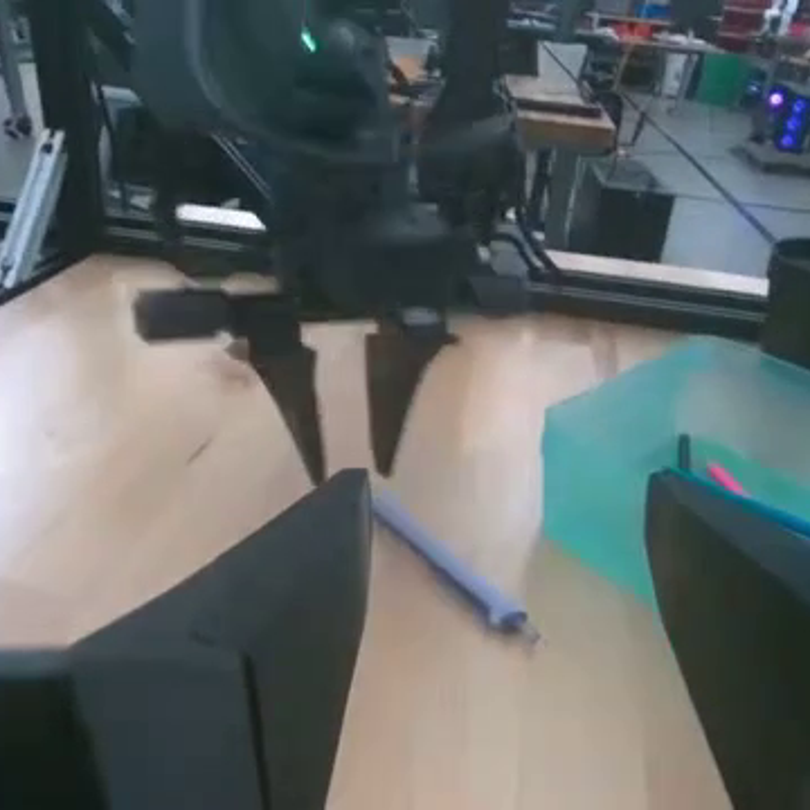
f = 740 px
Tell me the sideways offset of the pen at (448, 561) relative to the end effector. In m, please.
left 0.005
how much further forward from fingertips to the pen at (448, 561)
In m, please. Just the number.
0.208
Need the vertical delta between the gripper's pointing axis and the pen at (448, 561) in tool coordinates. In m, please.
down 0.140
